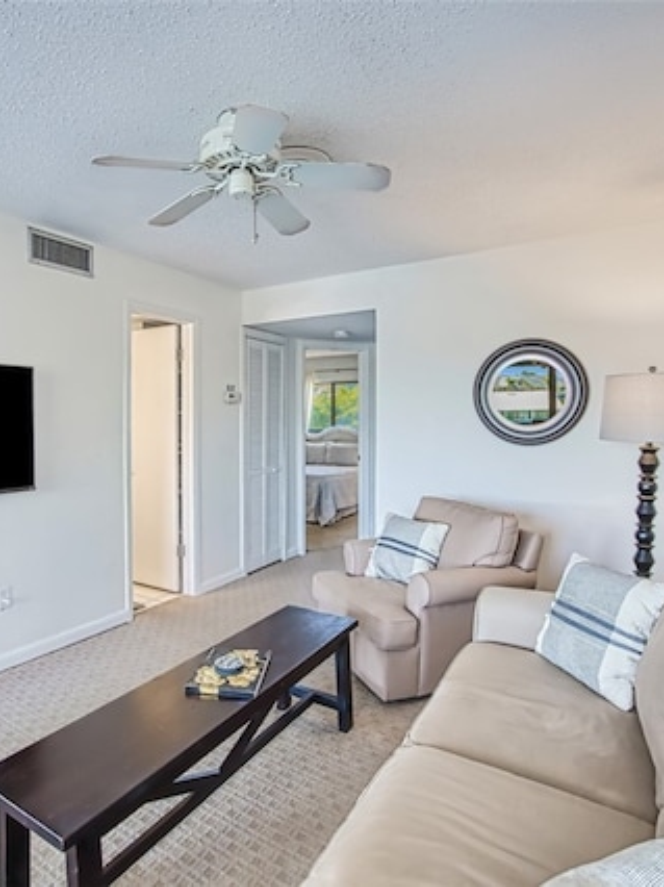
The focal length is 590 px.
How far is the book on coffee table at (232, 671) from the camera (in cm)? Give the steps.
Edges: (185, 684), (263, 683)
True size ≈ 24.9 cm
Apparent size = √((263 − 185)² + (684 − 683)²) = 78 px
Depth = focal length × true size ÷ apparent size = 590 × 24.9 ÷ 78 = 188.3 cm
